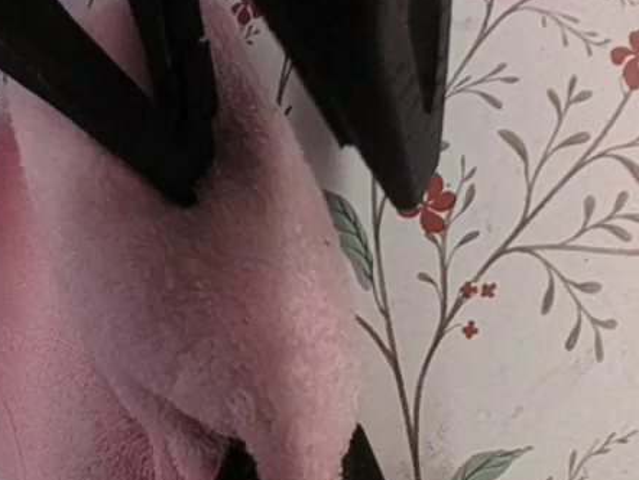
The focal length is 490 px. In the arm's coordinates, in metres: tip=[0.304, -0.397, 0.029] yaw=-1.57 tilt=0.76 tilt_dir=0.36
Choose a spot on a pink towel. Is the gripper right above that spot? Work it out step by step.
Pink towel: at (260, 344)
Going straight down, the gripper lands at: (301, 443)
Error right in the image ≈ -0.001 m
Error up in the image ≈ 0.022 m
Image right, in the arm's axes = (cos(yaw), sin(yaw)) = (cos(-1.57), sin(-1.57)) = (0.001, -1.000)
Image up, in the arm's axes = (-sin(yaw), cos(yaw)) = (1.000, 0.001)
Move = error right × image right + error up × image up = -0.001 × (0.001, -1.000) + 0.022 × (1.000, 0.001) = (0.022, 0.001) m
New position = tip + move = (0.304, -0.397) + (0.022, 0.001) = (0.326, -0.396) m
Distance to move = √(0.022² + 0.001²) = 0.022 m
Lined up (within 0.02 m)? 0.022 ≥ 0.02, so no
